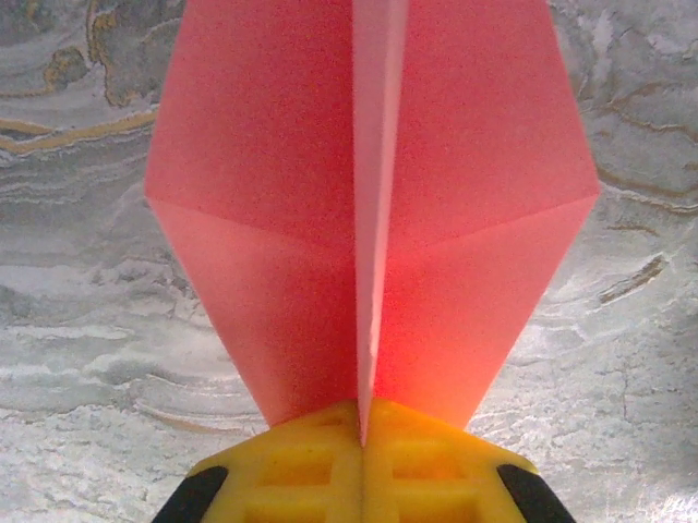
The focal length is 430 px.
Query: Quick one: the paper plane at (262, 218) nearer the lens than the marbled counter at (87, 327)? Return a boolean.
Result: True
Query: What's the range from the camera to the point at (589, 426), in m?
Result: 0.141 metres
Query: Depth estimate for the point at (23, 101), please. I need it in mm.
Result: 91 millimetres
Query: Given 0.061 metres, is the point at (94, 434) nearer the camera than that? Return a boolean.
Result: False
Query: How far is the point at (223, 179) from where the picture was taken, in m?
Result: 0.069 metres
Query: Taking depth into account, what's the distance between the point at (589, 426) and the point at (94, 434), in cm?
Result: 15.0 centimetres
